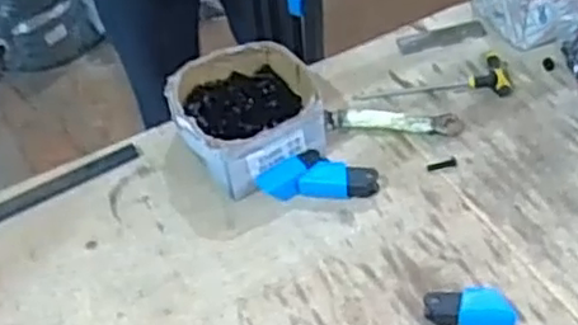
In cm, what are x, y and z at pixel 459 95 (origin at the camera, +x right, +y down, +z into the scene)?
(22.6, -8.9, 106.3)

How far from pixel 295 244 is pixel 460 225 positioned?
186mm

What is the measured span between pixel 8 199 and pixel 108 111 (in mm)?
1582

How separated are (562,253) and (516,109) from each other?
235mm

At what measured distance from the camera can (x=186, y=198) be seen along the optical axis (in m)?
0.961

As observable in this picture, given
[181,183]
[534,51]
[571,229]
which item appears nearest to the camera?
[571,229]

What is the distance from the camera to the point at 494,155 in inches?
38.23

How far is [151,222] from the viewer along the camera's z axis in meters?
0.939

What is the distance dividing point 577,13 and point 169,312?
692 millimetres

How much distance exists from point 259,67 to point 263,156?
0.161m

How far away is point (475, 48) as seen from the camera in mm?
1140

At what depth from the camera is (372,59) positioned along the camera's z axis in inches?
44.56

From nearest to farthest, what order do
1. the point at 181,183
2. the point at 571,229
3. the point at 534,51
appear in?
the point at 571,229
the point at 181,183
the point at 534,51

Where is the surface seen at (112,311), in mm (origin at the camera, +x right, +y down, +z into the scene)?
(-182, 155, 852)

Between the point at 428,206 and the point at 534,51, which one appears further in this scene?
the point at 534,51

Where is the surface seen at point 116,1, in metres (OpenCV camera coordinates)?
(-0.321, -0.300, 1.574)

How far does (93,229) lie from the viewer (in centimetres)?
93.5

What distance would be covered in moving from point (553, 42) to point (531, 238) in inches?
14.27

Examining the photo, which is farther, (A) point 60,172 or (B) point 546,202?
(A) point 60,172

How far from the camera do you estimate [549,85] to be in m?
1.069

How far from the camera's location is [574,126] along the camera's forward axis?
3.323 ft

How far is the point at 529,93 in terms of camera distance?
1046mm

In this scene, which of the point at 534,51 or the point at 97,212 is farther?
the point at 534,51
